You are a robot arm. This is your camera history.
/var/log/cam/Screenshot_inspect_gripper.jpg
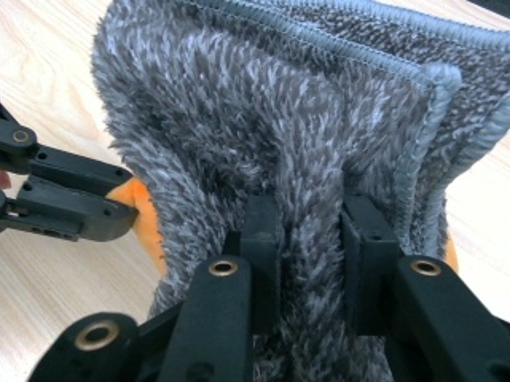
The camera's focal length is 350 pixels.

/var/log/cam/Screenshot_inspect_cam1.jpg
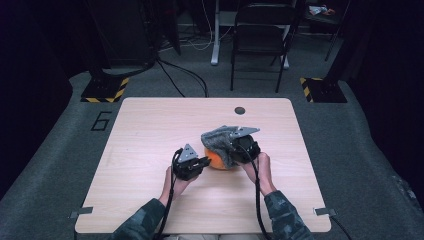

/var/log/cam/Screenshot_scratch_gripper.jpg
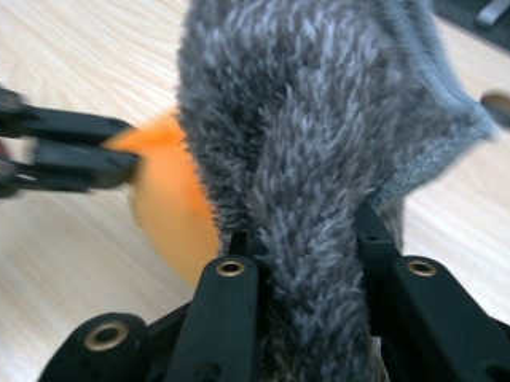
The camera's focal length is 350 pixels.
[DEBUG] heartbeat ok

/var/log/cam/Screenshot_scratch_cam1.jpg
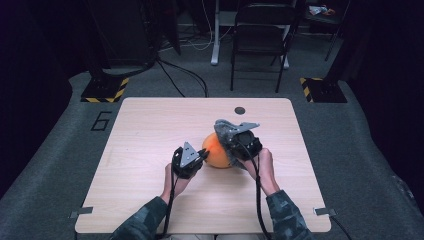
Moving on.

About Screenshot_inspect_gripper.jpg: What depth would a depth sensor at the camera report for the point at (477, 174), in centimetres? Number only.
24.3

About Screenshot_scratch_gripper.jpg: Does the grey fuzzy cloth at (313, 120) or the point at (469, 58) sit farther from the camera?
point at (469, 58)

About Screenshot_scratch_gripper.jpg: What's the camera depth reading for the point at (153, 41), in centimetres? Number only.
34.2

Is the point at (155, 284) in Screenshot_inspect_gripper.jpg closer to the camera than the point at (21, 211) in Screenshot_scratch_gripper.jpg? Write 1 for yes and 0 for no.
1

